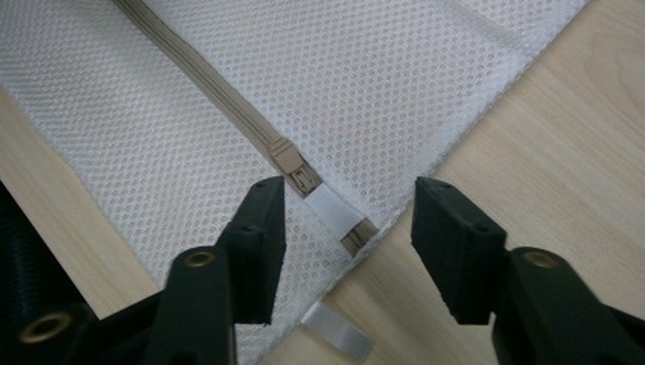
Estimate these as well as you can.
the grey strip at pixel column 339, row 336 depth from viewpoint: 5.4 in.
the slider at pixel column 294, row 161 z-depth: 6.1 in.
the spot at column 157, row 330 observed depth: 2.0 in.
